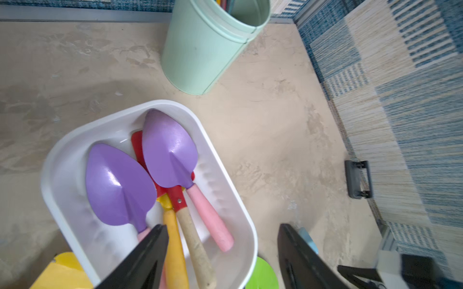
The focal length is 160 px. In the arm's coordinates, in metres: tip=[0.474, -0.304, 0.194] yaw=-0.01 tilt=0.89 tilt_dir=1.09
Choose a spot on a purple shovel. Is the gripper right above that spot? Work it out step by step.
Purple shovel: pixel (121, 189)
Going straight down, the gripper lands at: (171, 209)
Offset right in the picture: about -0.061 m
Offset up in the picture: about 0.025 m
Picture right, in the arm's axes = (cos(yaw), sin(yaw)) = (cos(-0.01), sin(-0.01)) = (1.000, -0.010)
Picture up, in the arm's axes = (-sin(yaw), cos(yaw)) = (0.010, 1.000)
Move = offset right * picture right + offset up * picture up = -0.061 * (1.000, -0.010) + 0.025 * (0.010, 1.000) = (-0.061, 0.026) m
Goal = tip + move = (0.474, -0.304) + (-0.061, 0.026) = (0.413, -0.278) m
Length of the move = sqrt((-0.061)^2 + 0.026^2) = 0.066 m
Lined up (within 0.02 m)? 0.066 >= 0.02, so no
